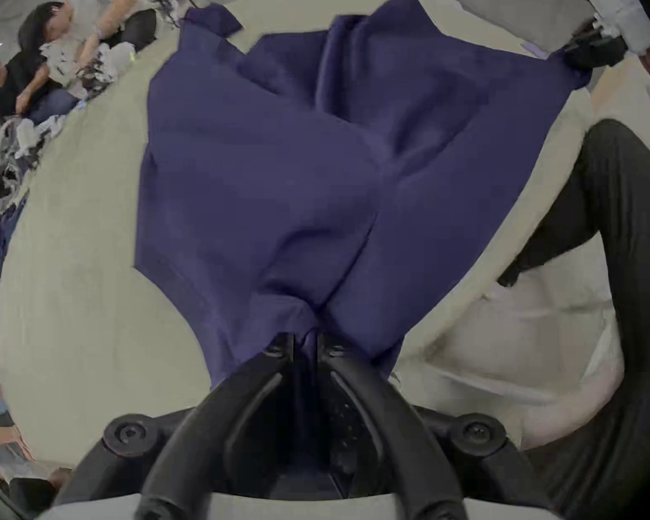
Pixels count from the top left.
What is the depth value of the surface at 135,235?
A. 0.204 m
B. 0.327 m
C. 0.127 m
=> A. 0.204 m
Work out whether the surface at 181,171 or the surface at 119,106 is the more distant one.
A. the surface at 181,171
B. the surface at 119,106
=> B. the surface at 119,106
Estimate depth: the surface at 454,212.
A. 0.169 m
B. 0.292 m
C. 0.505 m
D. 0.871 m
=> A. 0.169 m
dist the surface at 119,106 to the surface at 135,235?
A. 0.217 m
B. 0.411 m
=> B. 0.411 m
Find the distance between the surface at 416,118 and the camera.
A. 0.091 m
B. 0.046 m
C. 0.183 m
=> C. 0.183 m
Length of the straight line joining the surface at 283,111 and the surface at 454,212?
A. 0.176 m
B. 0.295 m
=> A. 0.176 m
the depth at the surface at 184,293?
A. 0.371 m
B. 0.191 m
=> B. 0.191 m
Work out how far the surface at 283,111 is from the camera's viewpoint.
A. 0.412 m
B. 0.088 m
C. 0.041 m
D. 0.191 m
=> D. 0.191 m
